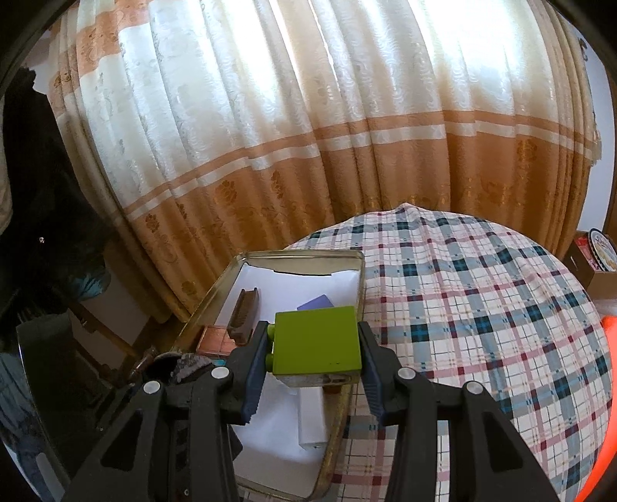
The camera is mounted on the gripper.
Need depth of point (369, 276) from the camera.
33.0 centimetres

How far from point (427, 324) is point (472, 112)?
51.5 centimetres

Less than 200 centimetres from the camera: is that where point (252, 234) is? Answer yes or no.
yes

